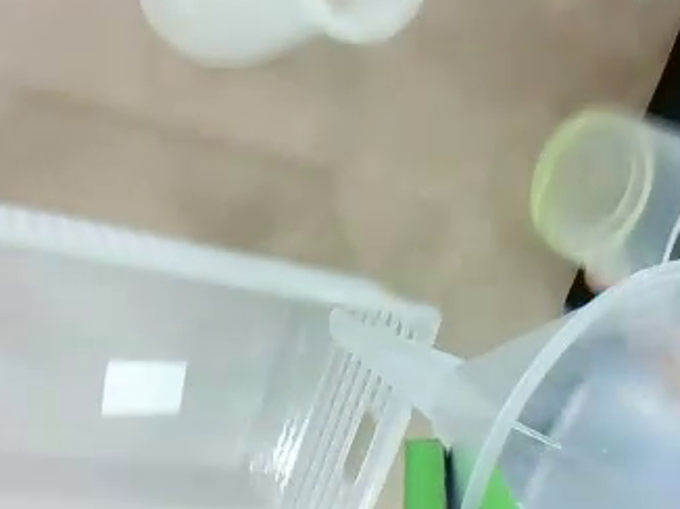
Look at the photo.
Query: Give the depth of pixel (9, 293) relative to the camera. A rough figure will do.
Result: Estimated at 39cm.
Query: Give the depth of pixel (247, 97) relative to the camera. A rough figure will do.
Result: Estimated at 42cm.
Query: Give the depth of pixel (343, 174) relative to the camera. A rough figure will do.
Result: Estimated at 46cm.
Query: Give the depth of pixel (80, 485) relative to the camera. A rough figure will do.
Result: Estimated at 45cm.
